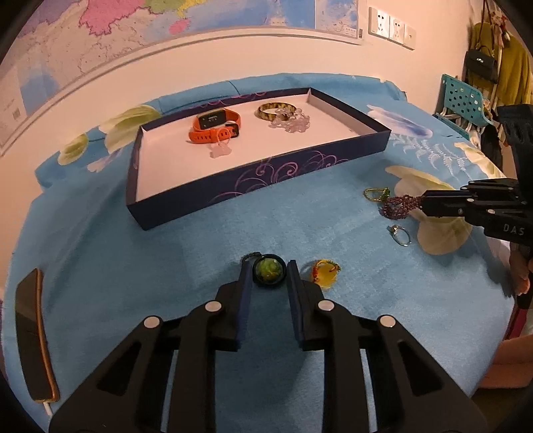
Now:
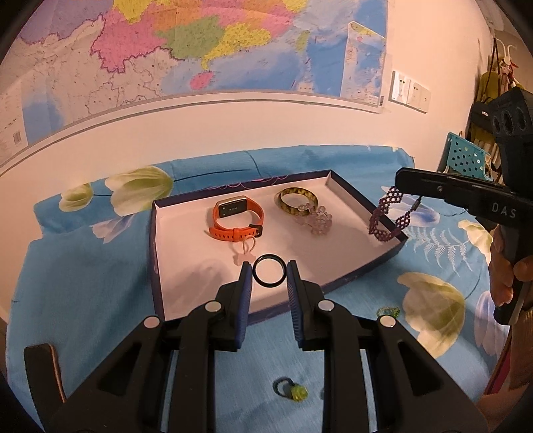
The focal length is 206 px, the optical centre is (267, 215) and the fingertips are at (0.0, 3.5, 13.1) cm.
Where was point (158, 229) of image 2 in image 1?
[143, 146]
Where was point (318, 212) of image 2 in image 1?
[296, 115]
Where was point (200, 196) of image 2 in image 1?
[183, 116]
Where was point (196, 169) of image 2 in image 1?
[180, 100]
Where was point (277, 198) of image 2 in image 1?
[256, 111]
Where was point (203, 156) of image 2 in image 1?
[188, 89]
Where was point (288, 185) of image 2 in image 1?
[268, 101]
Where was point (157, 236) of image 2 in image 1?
[142, 150]
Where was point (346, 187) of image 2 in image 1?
[327, 100]
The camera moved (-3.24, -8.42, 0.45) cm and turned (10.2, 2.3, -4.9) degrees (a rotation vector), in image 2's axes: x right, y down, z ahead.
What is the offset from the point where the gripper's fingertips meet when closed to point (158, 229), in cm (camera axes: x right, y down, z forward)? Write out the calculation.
Same point in image 1: (143, 146)
Lens distortion: too large to triangulate
Depth ≈ 23.6 cm
Right of the camera ≈ -14.0 cm
Down from the camera ≈ 1.9 cm
Offset = (right, down, depth) − fingertips = (-14.0, 1.9, 23.6) − (0.0, 3.5, 13.1) = (-14.0, -1.6, 10.5) cm
If I closed now, would that point be between the fingertips? no
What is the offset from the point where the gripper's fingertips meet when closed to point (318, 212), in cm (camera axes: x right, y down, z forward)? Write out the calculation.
Same point in image 1: (296, 115)
Lens distortion: too large to triangulate
Depth ≈ 28.6 cm
Right of the camera = (x − centre x) × depth / focal length = (318 − 267) × 28.6 / 206 = 7.1 cm
Down from the camera = (y − centre y) × depth / focal length = (212 − 215) × 28.6 / 206 = -0.4 cm
Offset = (right, down, depth) − fingertips = (7.1, -0.4, 28.6) − (0.0, 3.5, 13.1) = (7.1, -3.9, 15.5) cm
If I closed now, would that point be between the fingertips? no
